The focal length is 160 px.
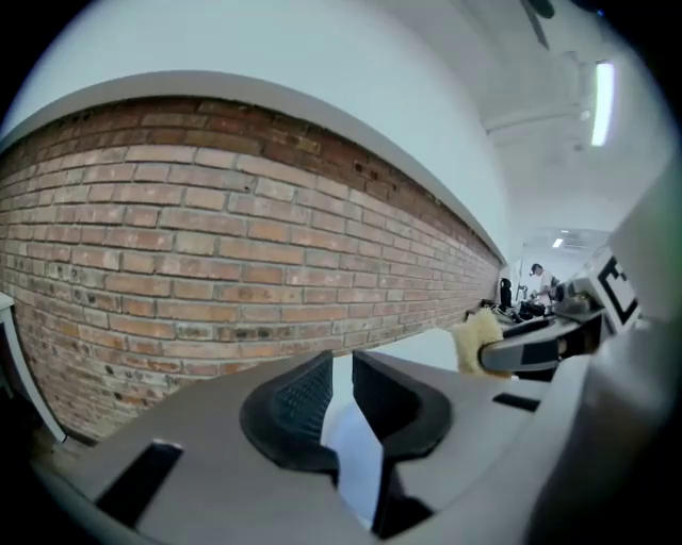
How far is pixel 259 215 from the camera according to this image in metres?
0.407

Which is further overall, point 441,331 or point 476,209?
point 476,209

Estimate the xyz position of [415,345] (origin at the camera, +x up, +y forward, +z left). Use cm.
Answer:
(-29.9, 58.9, -30.8)

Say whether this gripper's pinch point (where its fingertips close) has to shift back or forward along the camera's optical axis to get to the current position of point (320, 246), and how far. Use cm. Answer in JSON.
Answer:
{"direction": "forward", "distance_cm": 39.5}

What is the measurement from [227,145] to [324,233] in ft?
1.303

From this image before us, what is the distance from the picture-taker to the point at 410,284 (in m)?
0.761

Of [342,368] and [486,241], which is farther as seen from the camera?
[486,241]

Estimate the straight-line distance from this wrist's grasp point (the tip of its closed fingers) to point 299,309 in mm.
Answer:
413

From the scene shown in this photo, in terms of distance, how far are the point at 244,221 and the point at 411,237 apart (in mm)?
694

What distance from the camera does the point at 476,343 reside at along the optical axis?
124 millimetres

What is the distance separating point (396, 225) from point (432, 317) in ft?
2.144

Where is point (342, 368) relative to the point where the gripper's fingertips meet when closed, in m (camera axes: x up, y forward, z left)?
(-0.214, 0.295, -0.001)

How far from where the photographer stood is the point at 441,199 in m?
0.745

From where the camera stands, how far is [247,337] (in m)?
0.423

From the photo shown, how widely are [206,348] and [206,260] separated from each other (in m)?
0.256

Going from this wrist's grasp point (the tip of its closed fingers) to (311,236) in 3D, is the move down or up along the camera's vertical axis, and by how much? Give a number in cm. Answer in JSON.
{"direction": "up", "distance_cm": 16.3}

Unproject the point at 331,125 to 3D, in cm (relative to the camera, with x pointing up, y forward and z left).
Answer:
(45.5, 39.4, 2.3)

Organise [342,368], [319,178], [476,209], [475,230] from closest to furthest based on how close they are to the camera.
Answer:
[342,368]
[319,178]
[476,209]
[475,230]

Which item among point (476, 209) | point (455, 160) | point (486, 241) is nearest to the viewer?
point (455, 160)

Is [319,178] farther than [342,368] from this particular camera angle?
Yes

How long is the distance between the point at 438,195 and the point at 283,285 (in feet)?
2.773

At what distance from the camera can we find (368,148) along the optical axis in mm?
489

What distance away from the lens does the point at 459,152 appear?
2.278ft

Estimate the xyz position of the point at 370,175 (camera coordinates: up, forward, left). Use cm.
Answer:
(38.0, 56.7, -12.0)

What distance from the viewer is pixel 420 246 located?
0.770m

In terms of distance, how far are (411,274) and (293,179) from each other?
657mm

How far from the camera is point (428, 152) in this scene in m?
0.531
